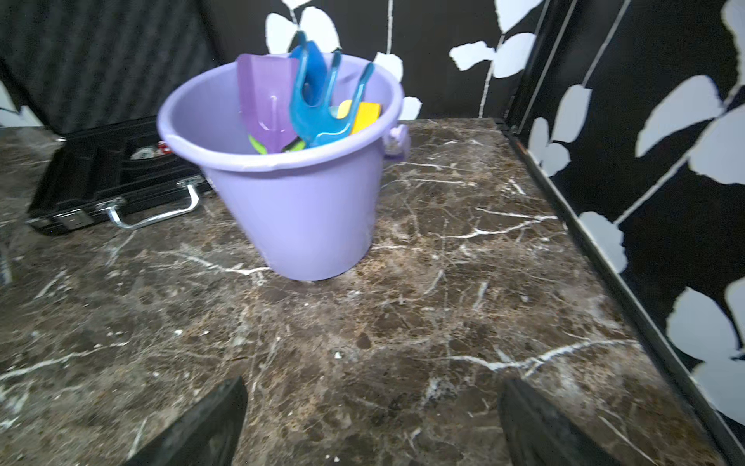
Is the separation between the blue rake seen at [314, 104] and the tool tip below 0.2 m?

No.

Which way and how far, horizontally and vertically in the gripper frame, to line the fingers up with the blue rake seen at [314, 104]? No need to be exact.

Left: 7 cm and up: 8 cm.

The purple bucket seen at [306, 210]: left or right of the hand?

Left.

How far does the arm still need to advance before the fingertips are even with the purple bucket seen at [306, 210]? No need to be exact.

Roughly 15 cm.

